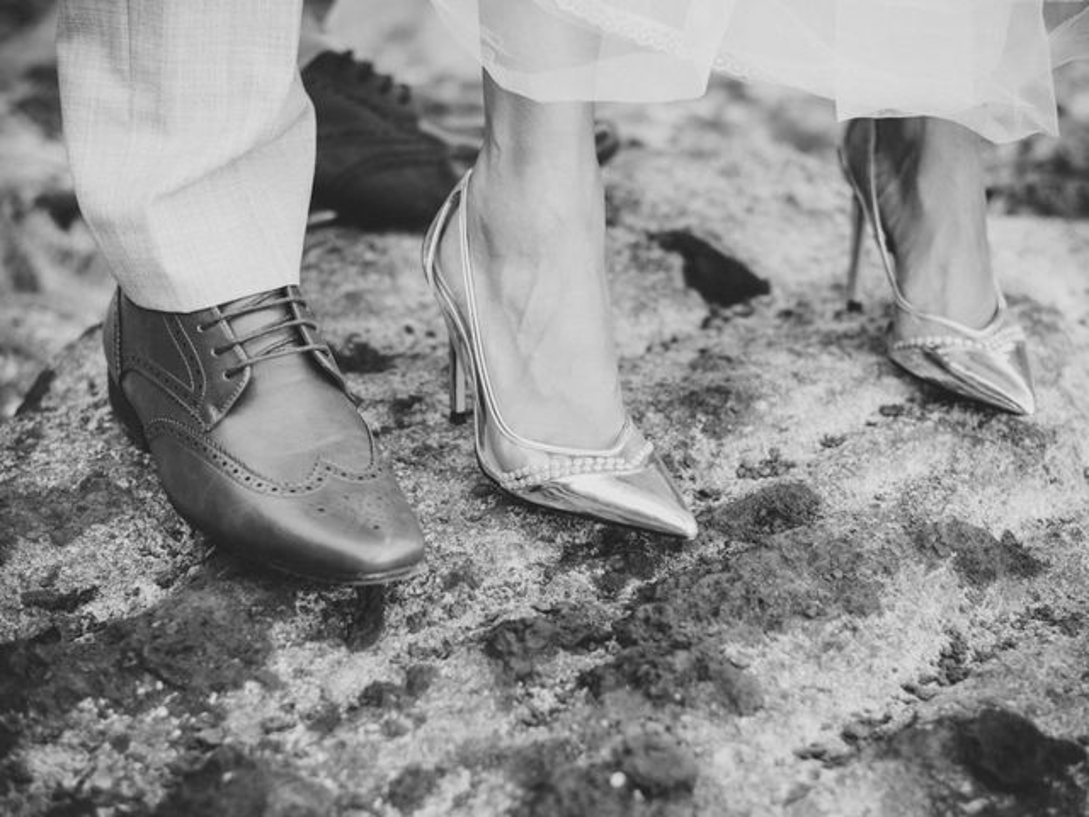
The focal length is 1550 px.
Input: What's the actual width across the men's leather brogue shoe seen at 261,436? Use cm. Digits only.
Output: 11.1
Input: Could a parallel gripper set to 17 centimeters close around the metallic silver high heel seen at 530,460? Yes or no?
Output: Yes.
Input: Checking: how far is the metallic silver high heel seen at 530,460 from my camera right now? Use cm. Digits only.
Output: 81.9
